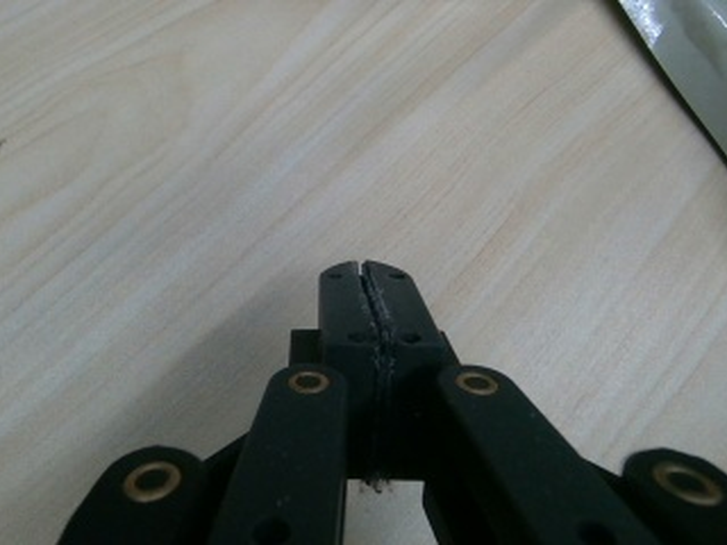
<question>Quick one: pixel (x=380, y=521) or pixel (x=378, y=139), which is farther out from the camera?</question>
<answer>pixel (x=378, y=139)</answer>
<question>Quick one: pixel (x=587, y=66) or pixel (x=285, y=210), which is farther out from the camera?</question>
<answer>pixel (x=587, y=66)</answer>
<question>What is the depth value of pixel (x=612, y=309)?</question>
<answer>14.8 centimetres</answer>
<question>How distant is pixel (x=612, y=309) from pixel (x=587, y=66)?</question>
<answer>8.6 centimetres</answer>
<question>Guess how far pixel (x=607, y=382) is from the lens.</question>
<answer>14.1 centimetres</answer>
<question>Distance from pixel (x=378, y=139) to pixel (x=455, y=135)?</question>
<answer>2.5 centimetres</answer>
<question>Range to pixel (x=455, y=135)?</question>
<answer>15.8 centimetres</answer>
